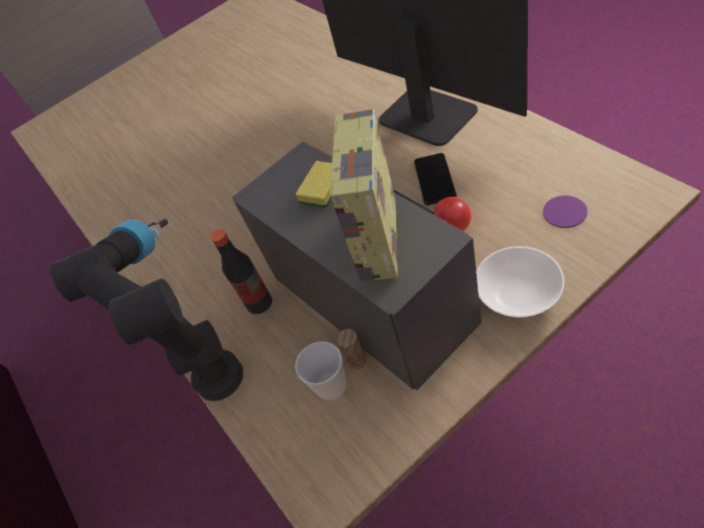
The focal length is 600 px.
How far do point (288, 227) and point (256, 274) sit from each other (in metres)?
0.199

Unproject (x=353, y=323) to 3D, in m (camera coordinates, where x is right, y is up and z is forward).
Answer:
(0.002, -0.109, 1.093)

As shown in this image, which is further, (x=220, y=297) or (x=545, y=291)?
(x=220, y=297)

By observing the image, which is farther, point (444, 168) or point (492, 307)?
point (444, 168)

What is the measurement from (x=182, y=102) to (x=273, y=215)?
0.953 meters

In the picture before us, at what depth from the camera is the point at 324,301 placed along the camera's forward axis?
114.3cm

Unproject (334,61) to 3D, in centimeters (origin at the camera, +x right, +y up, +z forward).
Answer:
(-5.2, 61.4, 180.9)

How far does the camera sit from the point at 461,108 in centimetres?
153.0

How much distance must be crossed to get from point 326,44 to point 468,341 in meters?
1.159

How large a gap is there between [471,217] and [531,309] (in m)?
0.242

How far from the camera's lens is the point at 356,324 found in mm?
1079

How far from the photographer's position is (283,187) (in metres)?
1.127

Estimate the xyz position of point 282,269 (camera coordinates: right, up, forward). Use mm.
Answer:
(-141, -12, 1221)

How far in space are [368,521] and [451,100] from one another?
114.2 cm

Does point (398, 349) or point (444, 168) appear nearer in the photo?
point (398, 349)

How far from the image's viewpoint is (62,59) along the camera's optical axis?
2.055 m

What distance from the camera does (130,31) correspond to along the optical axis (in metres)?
2.146

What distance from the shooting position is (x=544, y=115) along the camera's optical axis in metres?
2.416

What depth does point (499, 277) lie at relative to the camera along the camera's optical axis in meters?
1.195

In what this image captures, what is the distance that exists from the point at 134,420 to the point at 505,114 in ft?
4.898

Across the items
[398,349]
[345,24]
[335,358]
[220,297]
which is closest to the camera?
[398,349]

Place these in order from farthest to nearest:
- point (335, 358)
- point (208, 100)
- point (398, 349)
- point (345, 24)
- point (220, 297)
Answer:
point (208, 100) > point (345, 24) > point (220, 297) > point (335, 358) > point (398, 349)

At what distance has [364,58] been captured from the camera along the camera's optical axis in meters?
1.557
